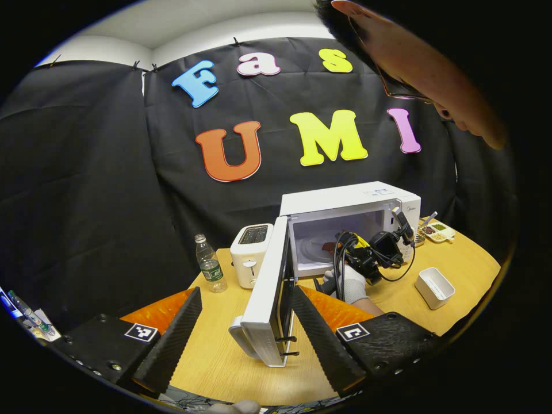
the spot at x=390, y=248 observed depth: 321 millimetres.
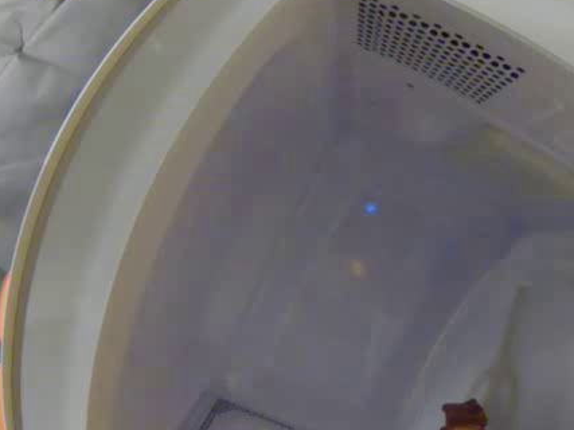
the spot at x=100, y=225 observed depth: 85 millimetres.
